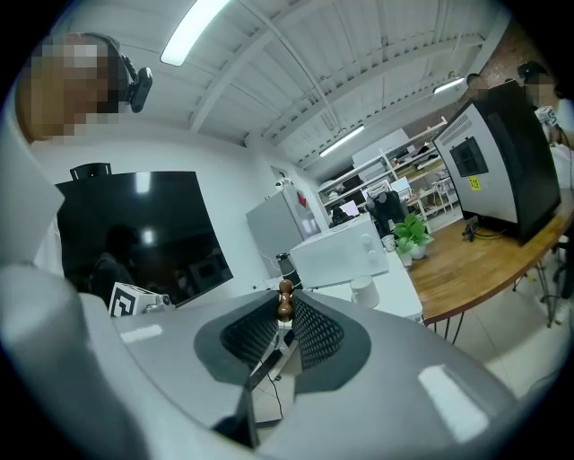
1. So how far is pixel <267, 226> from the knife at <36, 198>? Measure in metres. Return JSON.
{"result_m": null}
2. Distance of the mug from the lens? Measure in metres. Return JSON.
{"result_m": 0.37}
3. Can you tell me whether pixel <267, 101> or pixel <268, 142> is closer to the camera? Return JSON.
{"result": "pixel <267, 101>"}
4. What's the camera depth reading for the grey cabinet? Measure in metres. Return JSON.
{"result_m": 1.30}
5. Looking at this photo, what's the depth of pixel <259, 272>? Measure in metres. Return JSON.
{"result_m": 1.33}
